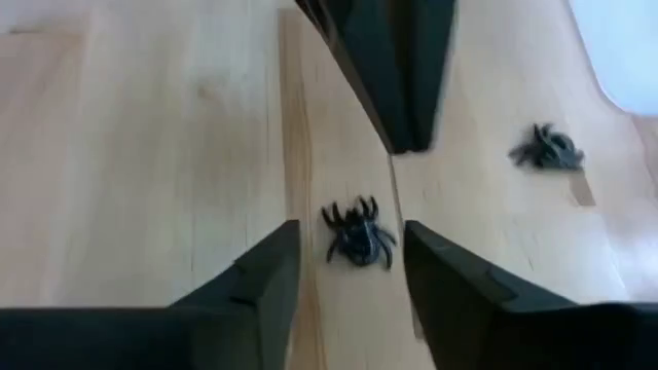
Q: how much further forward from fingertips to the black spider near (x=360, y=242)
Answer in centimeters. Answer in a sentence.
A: Looking down the gripper's axis, the fingertips are behind the black spider near (x=360, y=242) by 1.8 centimeters.
